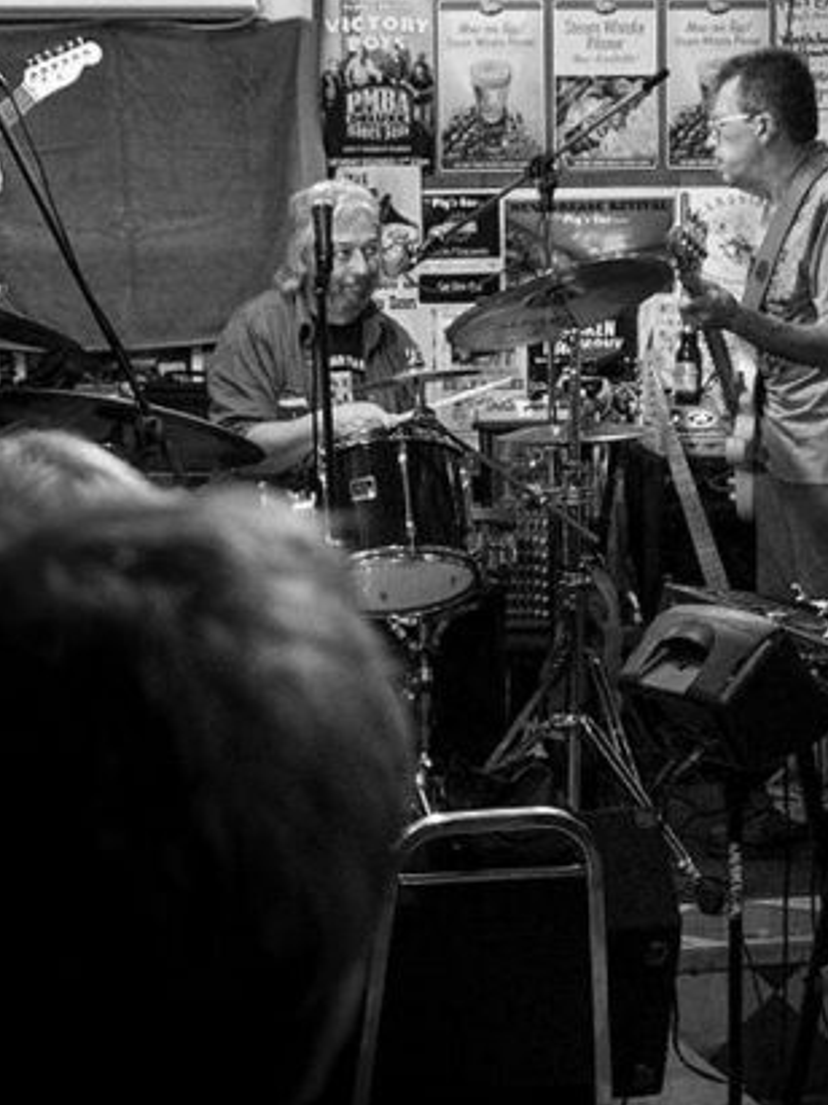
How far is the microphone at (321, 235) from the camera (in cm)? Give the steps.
Edges: (322, 201), (322, 278)
Actual span across the view ≈ 16.5 cm
Span in the image = 278 - 201 = 77 px
Focal length ≈ 2700 px
Distance = focal length · actual span / span in the image = 2700 · 16.5 / 77 = 578.6 cm
